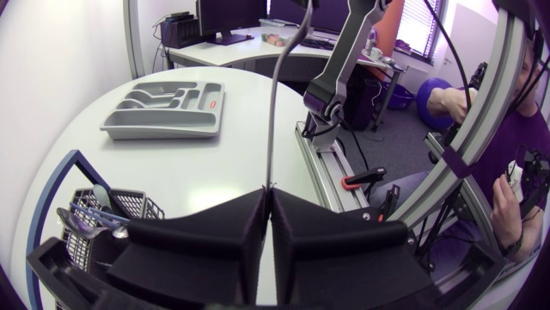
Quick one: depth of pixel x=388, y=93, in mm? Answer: 1586 millimeters
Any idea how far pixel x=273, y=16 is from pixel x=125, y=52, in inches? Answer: 48.0 inches
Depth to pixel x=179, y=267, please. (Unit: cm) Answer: 3.6 centimeters
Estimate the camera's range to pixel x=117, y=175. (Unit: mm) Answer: 361 millimeters
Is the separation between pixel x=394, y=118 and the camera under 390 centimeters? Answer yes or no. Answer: yes
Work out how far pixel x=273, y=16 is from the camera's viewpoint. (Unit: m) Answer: 1.448 meters
